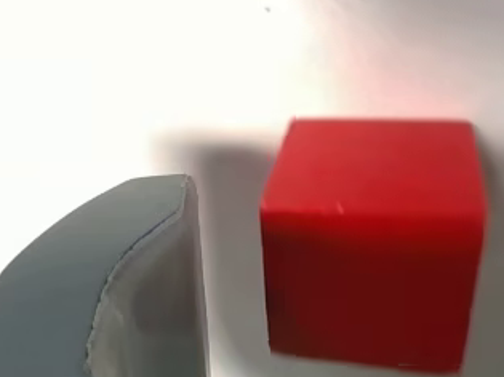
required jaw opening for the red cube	3.7 cm
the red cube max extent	5.3 cm
